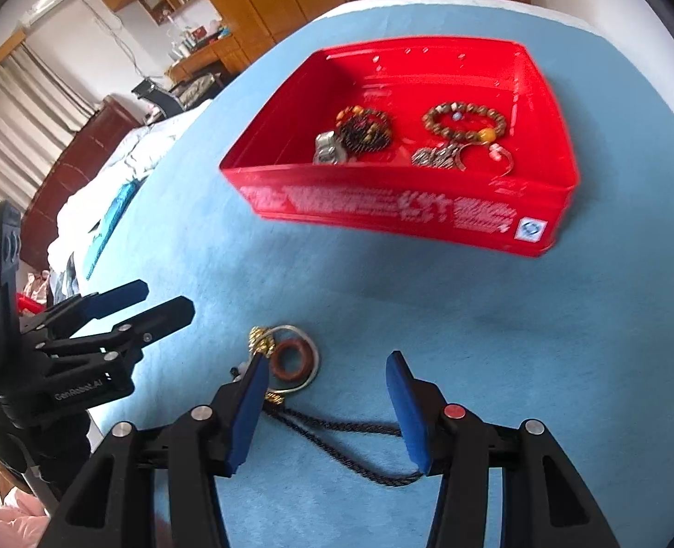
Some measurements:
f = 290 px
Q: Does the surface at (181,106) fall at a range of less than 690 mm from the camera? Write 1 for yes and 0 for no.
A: 0
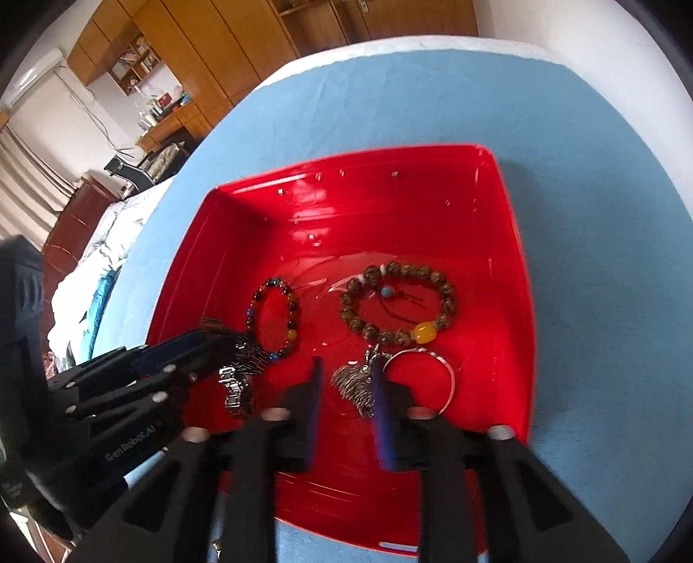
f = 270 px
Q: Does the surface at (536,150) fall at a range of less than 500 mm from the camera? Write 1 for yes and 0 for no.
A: 1
